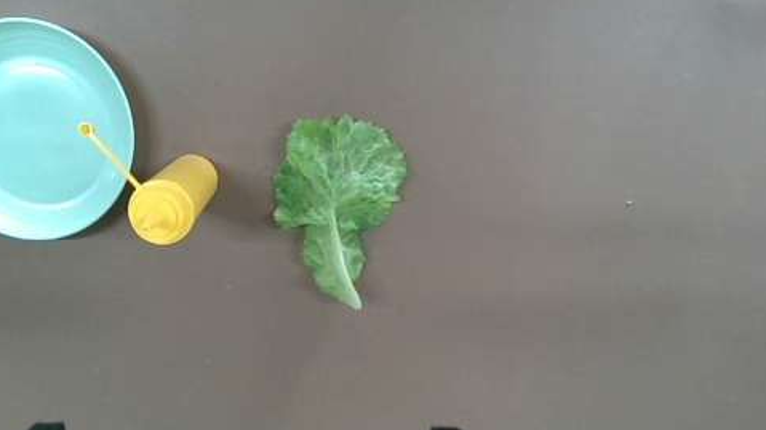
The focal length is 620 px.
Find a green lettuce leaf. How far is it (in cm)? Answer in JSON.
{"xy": [343, 173], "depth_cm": 55.2}
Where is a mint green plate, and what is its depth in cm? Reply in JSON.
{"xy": [11, 87], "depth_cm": 56.1}
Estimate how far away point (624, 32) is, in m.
0.53
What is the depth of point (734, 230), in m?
0.56
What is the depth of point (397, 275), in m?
0.59
